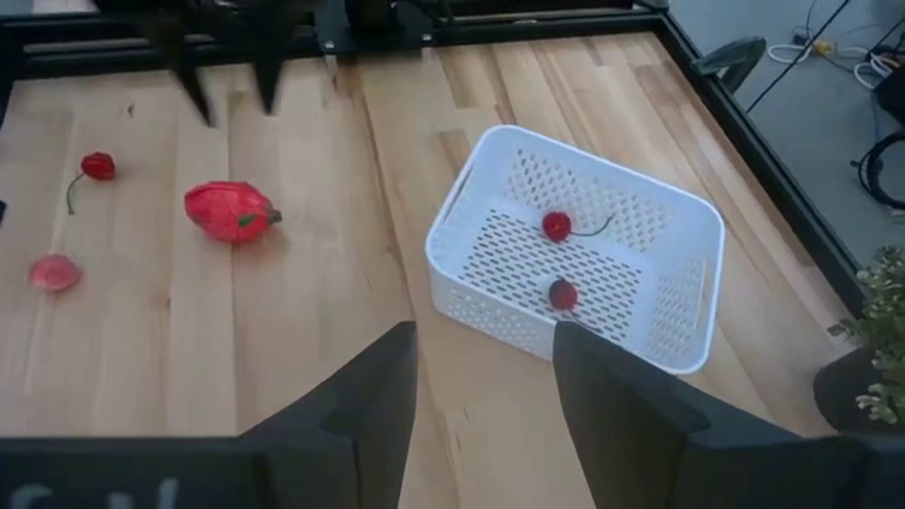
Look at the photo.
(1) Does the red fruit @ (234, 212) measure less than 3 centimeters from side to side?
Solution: No.
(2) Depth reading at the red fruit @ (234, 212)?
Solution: About 35.5 centimeters.
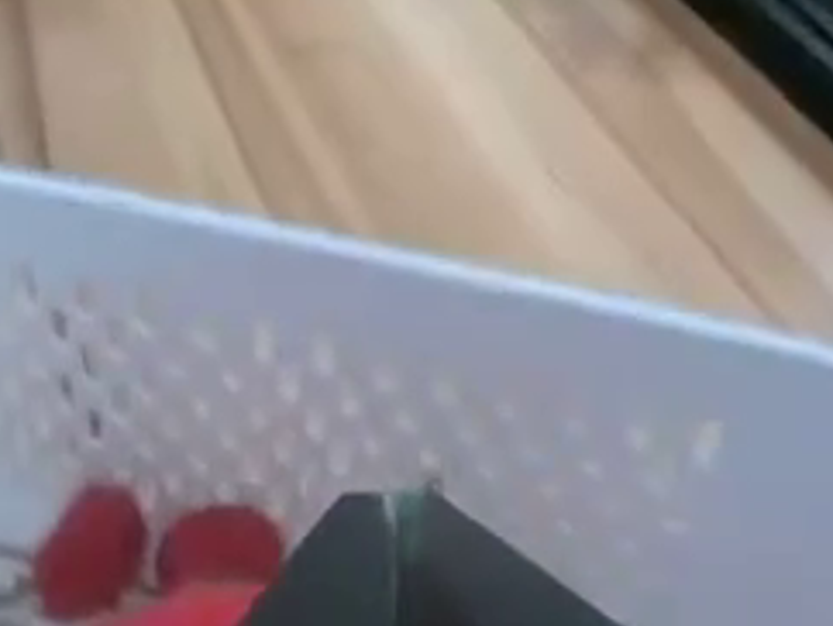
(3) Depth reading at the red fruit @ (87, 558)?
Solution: About 22.0 centimeters.
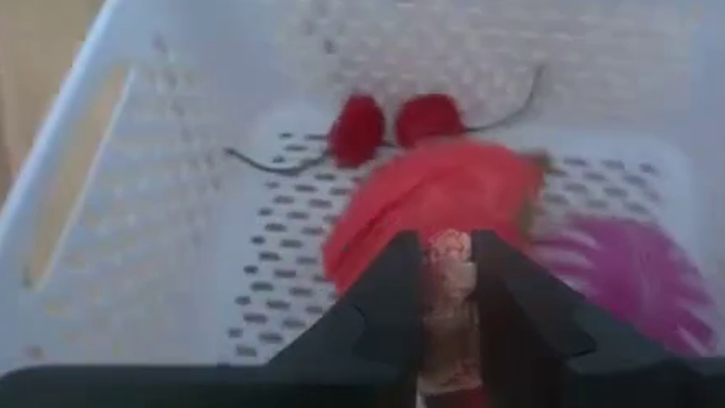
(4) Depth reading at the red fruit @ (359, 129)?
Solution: About 20.0 centimeters.
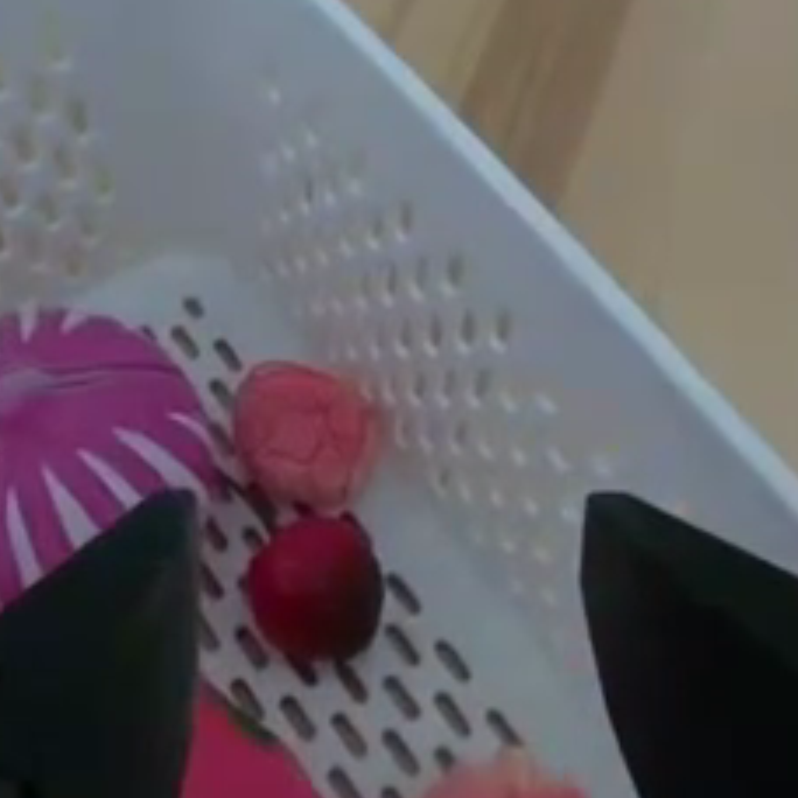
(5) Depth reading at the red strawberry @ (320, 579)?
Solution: About 18.2 centimeters.
